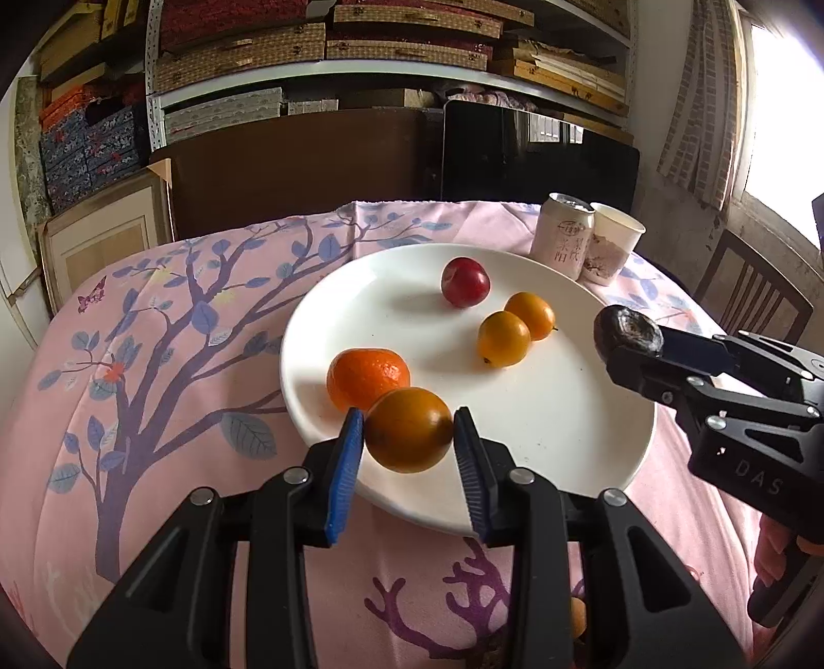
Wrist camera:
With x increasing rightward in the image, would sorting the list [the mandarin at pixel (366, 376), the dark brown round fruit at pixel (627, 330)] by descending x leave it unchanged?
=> no
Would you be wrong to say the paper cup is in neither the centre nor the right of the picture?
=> yes
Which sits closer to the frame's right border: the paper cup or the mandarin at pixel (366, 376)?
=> the paper cup
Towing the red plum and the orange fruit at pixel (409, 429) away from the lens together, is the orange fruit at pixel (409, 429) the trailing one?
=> yes
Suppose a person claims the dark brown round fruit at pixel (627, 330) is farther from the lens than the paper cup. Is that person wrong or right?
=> wrong
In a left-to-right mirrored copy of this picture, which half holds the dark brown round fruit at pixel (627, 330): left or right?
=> left
